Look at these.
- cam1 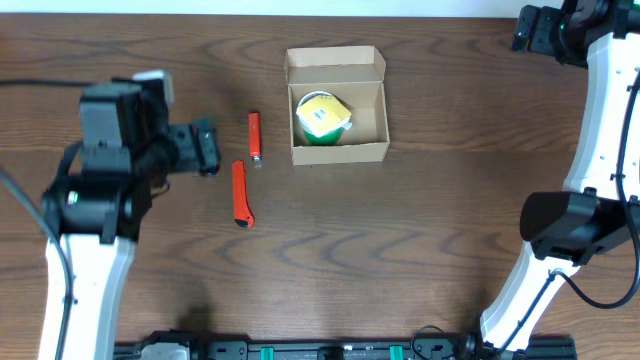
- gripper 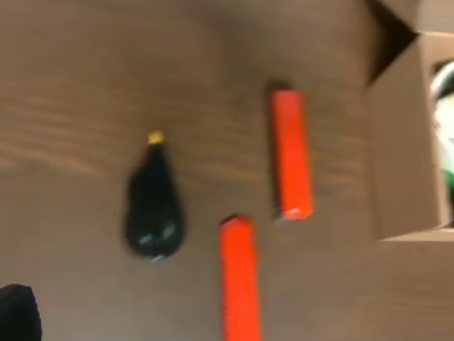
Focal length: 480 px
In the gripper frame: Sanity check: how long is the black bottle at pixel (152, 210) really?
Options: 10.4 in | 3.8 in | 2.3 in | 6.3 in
3.8 in
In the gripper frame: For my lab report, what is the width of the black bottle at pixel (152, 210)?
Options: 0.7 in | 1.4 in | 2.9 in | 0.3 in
1.4 in
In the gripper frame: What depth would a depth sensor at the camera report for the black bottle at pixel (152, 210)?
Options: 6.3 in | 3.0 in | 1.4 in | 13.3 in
13.3 in
